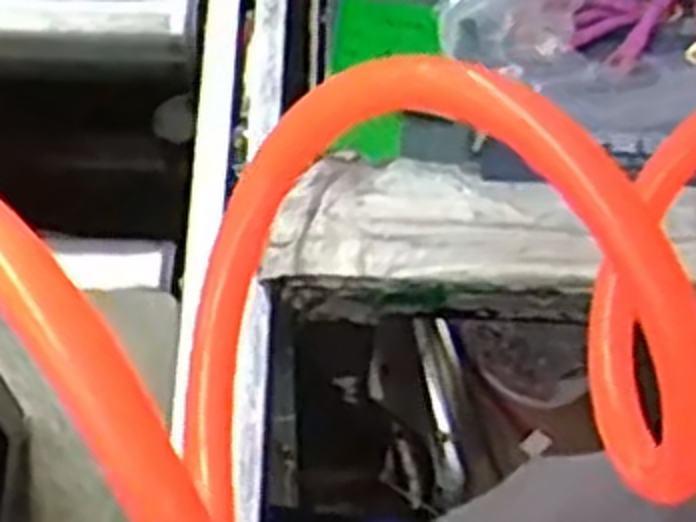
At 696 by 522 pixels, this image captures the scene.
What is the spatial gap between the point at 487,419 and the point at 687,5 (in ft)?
1.364

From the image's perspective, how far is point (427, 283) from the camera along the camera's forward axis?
53.3 centimetres

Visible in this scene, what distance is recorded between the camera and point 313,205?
527 mm

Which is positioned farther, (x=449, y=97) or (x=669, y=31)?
(x=669, y=31)

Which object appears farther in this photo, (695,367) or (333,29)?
(333,29)

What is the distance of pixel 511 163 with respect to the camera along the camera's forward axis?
0.535m

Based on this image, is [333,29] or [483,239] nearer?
[483,239]

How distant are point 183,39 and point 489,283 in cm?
21.8

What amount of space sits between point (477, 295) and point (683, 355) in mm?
367

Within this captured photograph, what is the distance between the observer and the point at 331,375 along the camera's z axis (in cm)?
62.3

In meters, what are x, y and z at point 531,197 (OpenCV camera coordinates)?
(0.079, -0.028, 0.530)

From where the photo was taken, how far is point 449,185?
0.540m

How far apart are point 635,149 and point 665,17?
7.1 centimetres

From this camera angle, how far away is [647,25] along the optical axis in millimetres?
568

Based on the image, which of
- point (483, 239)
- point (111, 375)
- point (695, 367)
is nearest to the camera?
point (111, 375)

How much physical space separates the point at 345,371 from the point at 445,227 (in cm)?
12.5

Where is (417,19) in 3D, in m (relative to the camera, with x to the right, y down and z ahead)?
(0.033, -0.116, 0.582)

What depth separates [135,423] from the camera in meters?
0.136

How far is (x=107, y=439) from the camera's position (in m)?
0.133

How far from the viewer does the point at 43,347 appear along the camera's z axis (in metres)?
0.132

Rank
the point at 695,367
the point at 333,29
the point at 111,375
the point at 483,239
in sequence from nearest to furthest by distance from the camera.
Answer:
the point at 111,375
the point at 695,367
the point at 483,239
the point at 333,29

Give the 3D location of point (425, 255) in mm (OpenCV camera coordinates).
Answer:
(33, -3, 527)

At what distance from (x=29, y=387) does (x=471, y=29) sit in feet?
0.811
